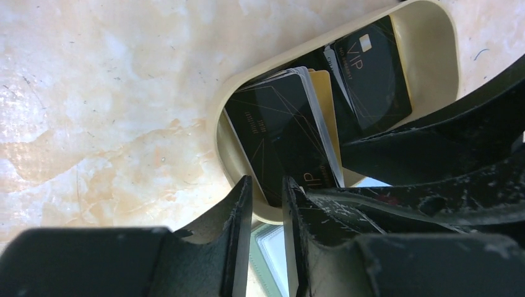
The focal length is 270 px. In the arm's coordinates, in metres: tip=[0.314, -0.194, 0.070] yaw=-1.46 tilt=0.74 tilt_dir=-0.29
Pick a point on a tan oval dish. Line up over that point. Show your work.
Tan oval dish: pixel (421, 20)
Going straight down, the gripper lands at: (250, 168)
Error right in the picture ≈ 0.128 m
Error up in the picture ≈ 0.102 m
Picture right, in the arm's axes = (cos(yaw), sin(yaw)) = (cos(-1.46), sin(-1.46)) = (0.111, -0.994)
Picture up, in the arm's axes = (-sin(yaw), cos(yaw)) = (0.994, 0.111)
Move = error right * picture right + error up * picture up = 0.128 * (0.111, -0.994) + 0.102 * (0.994, 0.111) = (0.116, -0.116) m
New position = tip + move = (0.314, -0.194) + (0.116, -0.116) = (0.430, -0.310) m
Distance to move = sqrt(0.116^2 + (-0.116)^2) = 0.164 m
Lined up to begin with (within 0.02 m)? 0.164 >= 0.02, so no
